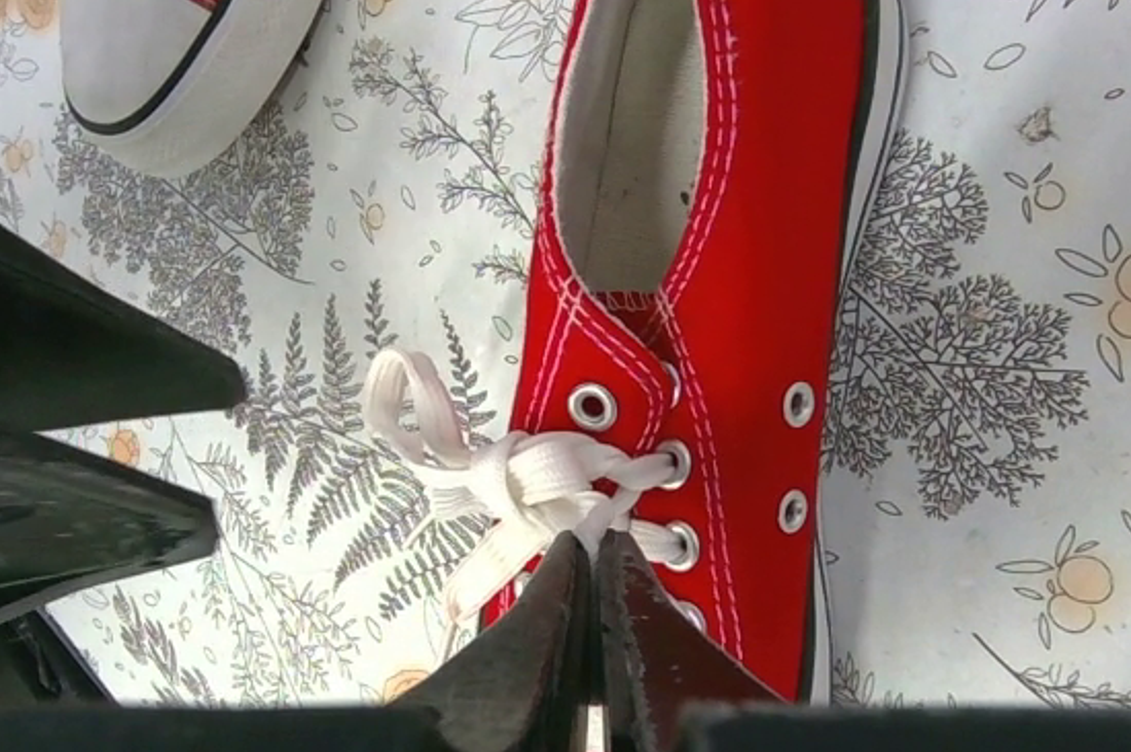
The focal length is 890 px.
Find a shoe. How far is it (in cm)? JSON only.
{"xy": [190, 9], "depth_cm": 24.9}
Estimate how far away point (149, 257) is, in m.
0.331
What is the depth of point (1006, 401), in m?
0.183
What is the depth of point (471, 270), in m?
0.252
